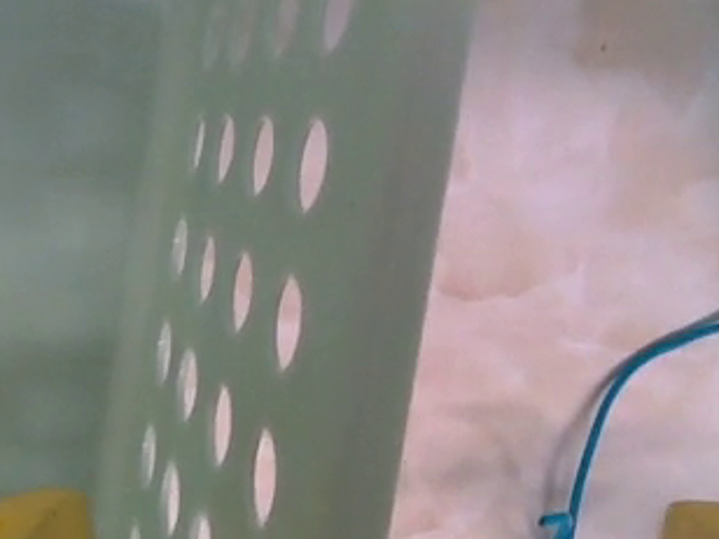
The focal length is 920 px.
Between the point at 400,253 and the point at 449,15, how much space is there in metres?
0.019

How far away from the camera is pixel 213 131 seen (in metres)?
0.117

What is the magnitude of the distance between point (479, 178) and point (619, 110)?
0.106 ft

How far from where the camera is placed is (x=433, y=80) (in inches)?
2.75

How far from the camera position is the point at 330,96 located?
0.259ft

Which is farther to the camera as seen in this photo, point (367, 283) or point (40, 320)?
point (40, 320)

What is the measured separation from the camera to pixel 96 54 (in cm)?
13.9

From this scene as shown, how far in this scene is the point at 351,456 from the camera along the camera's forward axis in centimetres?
7.2

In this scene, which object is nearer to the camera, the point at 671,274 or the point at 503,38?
the point at 503,38

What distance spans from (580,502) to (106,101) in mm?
115

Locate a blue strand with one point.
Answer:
[629,365]

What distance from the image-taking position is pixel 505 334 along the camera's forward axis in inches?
6.83

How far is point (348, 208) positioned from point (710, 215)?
134 mm

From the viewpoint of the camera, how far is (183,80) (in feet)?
0.455

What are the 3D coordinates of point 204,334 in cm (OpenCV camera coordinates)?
(-1.8, 0.8, 10.9)

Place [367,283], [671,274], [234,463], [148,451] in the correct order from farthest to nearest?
[671,274], [148,451], [234,463], [367,283]

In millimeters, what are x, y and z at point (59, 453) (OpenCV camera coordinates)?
(-47, 29, 146)

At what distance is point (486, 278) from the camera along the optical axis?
0.170 metres
